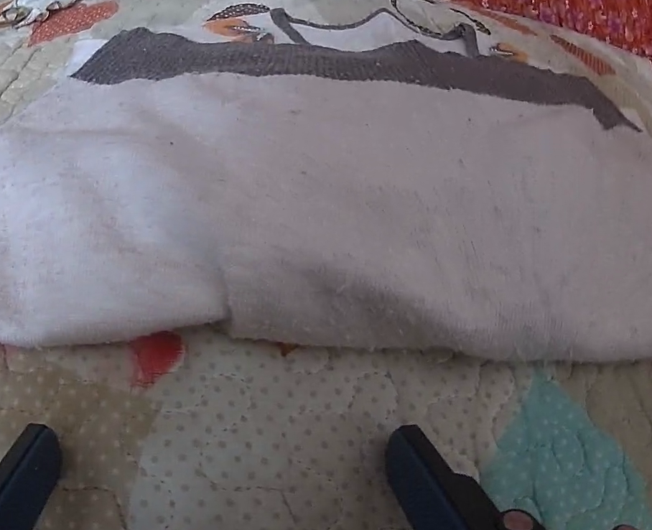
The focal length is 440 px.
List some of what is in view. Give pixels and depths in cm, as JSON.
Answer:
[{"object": "quilt", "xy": [230, 508], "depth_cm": 9.6}, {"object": "garment", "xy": [337, 227], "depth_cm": 12.6}]

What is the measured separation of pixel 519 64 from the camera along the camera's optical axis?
0.940ft

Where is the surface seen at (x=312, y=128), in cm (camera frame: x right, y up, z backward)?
(-0.4, 5.4, -17.0)

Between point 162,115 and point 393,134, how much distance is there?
0.314 ft

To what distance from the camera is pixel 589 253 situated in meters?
0.134

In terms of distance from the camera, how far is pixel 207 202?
12.6 centimetres

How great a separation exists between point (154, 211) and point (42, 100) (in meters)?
0.130

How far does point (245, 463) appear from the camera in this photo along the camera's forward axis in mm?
104

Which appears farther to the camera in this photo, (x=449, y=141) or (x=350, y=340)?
(x=449, y=141)

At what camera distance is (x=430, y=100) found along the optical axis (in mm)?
205

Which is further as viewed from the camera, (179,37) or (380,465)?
(179,37)

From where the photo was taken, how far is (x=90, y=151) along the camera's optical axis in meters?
0.145

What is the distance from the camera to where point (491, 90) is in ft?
0.759

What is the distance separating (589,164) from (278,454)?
0.157 meters

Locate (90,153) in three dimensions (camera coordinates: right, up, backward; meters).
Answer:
(-0.085, 0.044, -0.143)

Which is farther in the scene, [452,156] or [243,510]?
[452,156]

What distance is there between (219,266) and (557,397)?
0.391 feet

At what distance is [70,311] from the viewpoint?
111mm
